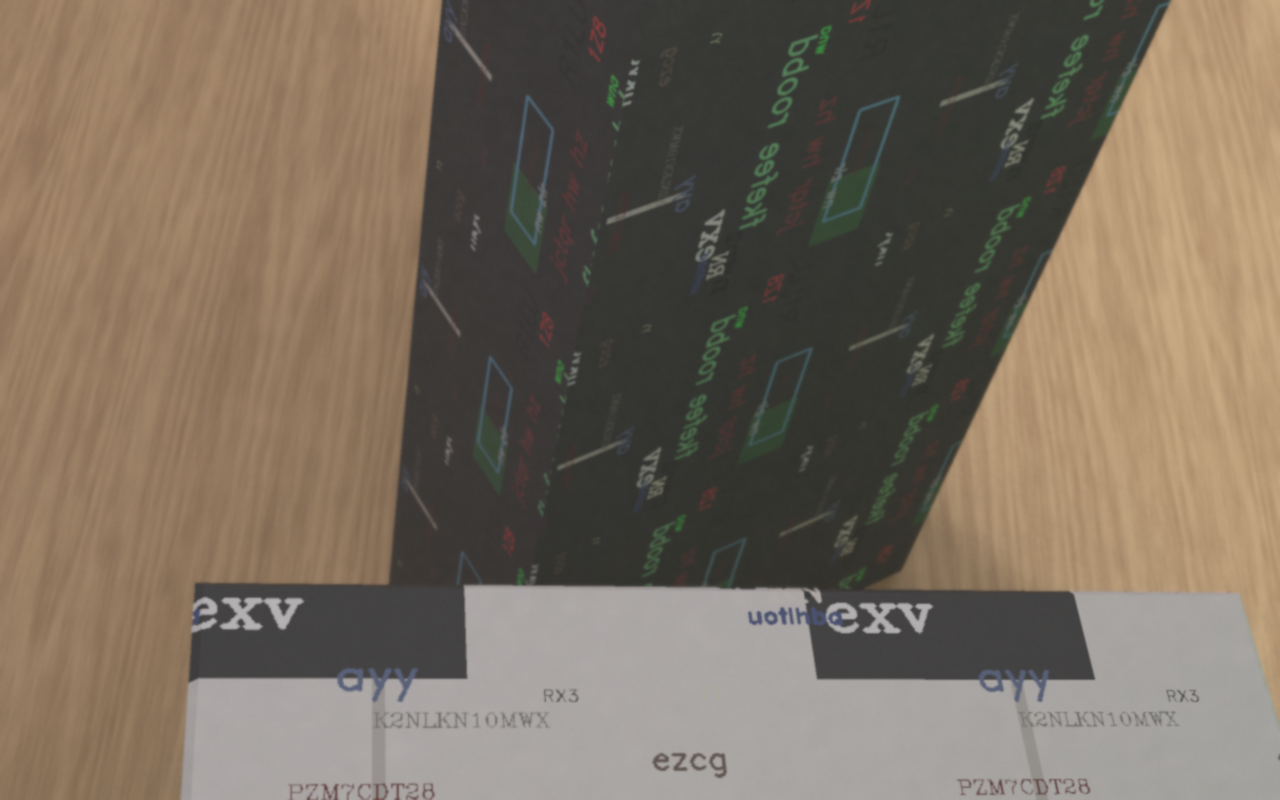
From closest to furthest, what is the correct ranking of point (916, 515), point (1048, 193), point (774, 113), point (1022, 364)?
point (774, 113) → point (1048, 193) → point (916, 515) → point (1022, 364)

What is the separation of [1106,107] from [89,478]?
195 mm

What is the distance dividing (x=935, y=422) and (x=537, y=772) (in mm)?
186

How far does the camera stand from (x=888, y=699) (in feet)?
0.532

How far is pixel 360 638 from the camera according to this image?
158 millimetres

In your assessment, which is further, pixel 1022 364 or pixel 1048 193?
pixel 1022 364

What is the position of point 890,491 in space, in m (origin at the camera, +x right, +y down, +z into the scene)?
(0.043, 0.016, 0.341)

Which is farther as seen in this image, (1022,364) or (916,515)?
(1022,364)

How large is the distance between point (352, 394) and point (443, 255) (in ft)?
0.367

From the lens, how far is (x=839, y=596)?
168mm

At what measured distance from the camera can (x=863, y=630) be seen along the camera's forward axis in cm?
16.6

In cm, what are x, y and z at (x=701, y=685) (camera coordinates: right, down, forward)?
(0.5, 2.3, 16.0)

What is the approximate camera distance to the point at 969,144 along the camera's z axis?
26.2cm

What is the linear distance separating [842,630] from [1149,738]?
2.7 centimetres

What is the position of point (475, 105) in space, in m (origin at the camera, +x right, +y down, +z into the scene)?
(-0.021, -0.037, 0.248)

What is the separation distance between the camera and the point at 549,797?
0.499 ft

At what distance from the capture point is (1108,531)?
0.389m

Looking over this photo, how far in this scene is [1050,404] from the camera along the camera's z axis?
406mm

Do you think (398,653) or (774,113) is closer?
(398,653)

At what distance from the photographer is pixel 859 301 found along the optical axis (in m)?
0.280

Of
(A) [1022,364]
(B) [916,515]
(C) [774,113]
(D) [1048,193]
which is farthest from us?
(A) [1022,364]

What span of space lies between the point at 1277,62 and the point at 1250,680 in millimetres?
350

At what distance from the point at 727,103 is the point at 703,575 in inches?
4.64
